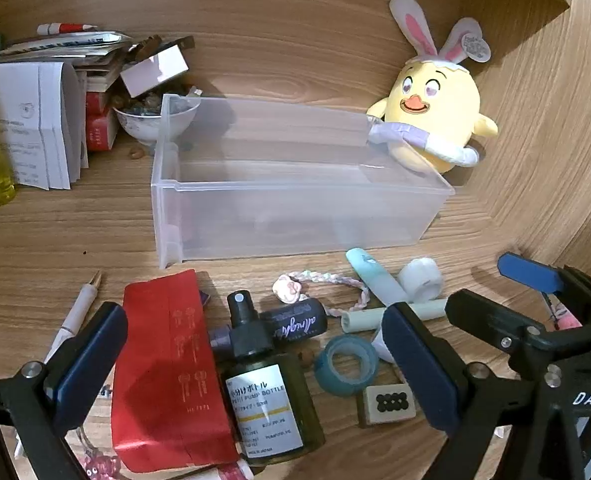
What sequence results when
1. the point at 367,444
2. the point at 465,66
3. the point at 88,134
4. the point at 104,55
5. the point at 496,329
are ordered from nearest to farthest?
1. the point at 496,329
2. the point at 367,444
3. the point at 104,55
4. the point at 88,134
5. the point at 465,66

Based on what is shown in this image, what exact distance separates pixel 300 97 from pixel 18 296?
17.06 inches

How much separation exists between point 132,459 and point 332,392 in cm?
12.0

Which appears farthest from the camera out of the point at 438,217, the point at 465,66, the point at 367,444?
the point at 465,66

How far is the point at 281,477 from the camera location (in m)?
0.132

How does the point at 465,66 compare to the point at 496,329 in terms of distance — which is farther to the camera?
the point at 465,66

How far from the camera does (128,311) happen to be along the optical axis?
171 mm

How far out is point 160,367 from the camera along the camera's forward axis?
13.5 centimetres

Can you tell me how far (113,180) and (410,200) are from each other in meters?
0.287

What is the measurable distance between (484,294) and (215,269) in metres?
0.272

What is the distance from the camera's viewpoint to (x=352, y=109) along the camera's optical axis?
468mm

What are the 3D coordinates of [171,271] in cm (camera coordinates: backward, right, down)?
(-21.4, -9.2, 2.4)

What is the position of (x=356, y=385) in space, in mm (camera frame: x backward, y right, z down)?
(-168, 39, 88)

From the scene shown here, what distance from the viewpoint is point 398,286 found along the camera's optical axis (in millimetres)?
229

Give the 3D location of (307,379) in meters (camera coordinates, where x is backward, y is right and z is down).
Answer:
(-0.182, 0.010, 0.089)

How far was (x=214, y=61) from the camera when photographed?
1.141 feet

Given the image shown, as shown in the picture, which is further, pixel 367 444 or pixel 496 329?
pixel 367 444

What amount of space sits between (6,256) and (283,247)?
240mm

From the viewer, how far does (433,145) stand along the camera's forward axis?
1.151 ft

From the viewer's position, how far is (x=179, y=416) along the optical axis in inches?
4.44

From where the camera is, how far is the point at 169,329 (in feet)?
0.523

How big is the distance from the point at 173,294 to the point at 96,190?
157 millimetres
